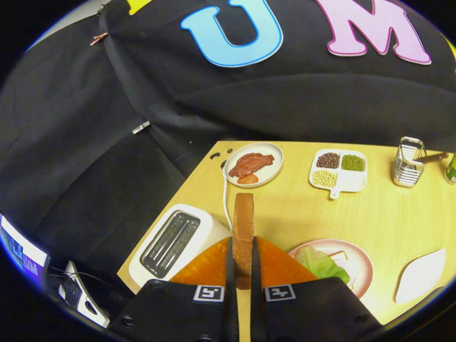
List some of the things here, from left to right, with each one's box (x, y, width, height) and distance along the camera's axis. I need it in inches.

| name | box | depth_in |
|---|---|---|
| white toaster | [129, 204, 102, 84] | 10.8 |
| white round plate | [224, 143, 59, 45] | 21.6 |
| cooked meat | [229, 153, 45, 25] | 23.1 |
| pink plate | [289, 239, 84, 59] | 9.4 |
| green lettuce leaf | [295, 246, 55, 38] | 10.0 |
| white divided tray | [309, 149, 59, 50] | 16.1 |

